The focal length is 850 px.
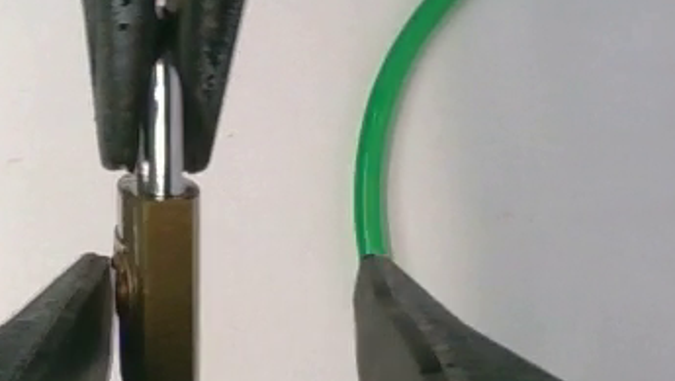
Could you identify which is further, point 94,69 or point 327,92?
point 327,92

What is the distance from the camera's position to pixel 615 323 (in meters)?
0.389

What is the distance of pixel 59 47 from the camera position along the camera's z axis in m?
0.367

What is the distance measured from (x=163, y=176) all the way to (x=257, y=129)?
25.9cm

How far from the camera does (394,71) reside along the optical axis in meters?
0.386

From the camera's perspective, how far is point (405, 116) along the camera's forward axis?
15.38 inches

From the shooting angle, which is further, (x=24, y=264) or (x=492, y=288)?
(x=492, y=288)

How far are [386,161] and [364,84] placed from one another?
0.121ft

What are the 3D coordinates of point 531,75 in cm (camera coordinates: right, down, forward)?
(8.9, -5.4, 40.6)

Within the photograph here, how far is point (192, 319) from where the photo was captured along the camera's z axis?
0.394 feet

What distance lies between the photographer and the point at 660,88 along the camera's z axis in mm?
417

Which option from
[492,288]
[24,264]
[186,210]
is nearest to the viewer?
[186,210]

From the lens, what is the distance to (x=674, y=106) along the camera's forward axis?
417 mm

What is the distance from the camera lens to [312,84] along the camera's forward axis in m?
0.385

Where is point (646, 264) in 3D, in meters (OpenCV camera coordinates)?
(0.138, 0.033, 0.398)

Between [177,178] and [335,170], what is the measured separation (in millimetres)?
260
